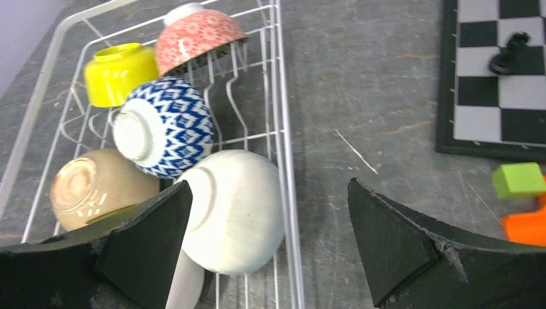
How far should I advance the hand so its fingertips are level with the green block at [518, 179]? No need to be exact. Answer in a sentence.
The along-axis distance from the fingertips to the green block at [518, 179] works out to 47 mm.
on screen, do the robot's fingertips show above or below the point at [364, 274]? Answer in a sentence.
In the 2D image, the robot's fingertips are above the point at [364, 274].
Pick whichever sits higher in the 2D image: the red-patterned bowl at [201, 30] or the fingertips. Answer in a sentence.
In the 2D image, the red-patterned bowl at [201, 30] appears higher than the fingertips.
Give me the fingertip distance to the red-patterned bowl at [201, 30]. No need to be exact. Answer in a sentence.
The red-patterned bowl at [201, 30] lies roughly 206 mm from the fingertips.
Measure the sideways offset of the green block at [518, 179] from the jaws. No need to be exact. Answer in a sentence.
The left/right displacement of the green block at [518, 179] relative to the tool tip is 206 mm to the right.
